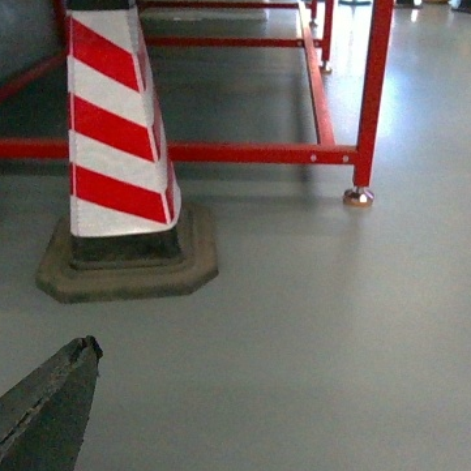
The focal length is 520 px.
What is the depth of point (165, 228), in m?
1.054
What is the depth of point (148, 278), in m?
1.041
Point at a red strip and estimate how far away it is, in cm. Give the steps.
Location: (90, 47)
Edge pixels: (71, 36), (136, 76)
Apparent span = sqrt((136 - 71)^2 + (76 - 36)^2) = 76 px
Actual span ≈ 12.5 cm
Depth = focal length * actual span / apparent span = 520 * 12.5 / 76 = 85.5 cm
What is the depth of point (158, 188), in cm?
101.6
